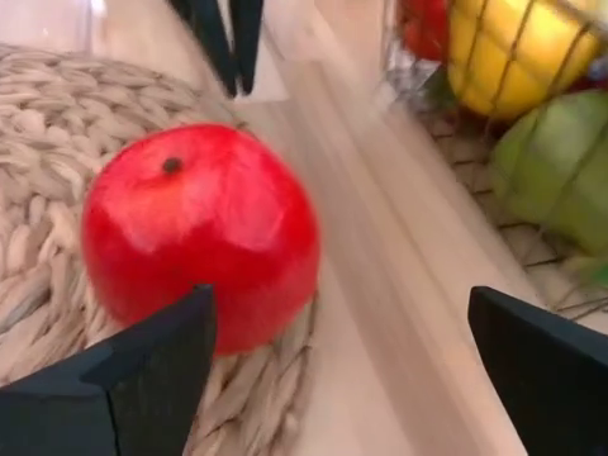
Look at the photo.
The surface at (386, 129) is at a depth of 0.29 m.
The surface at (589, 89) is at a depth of 0.19 m.
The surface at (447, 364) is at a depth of 0.19 m.
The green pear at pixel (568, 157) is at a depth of 0.19 m.
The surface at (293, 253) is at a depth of 0.13 m.
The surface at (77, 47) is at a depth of 0.32 m.
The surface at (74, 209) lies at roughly 0.21 m from the camera.
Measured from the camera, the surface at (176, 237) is 0.12 m away.
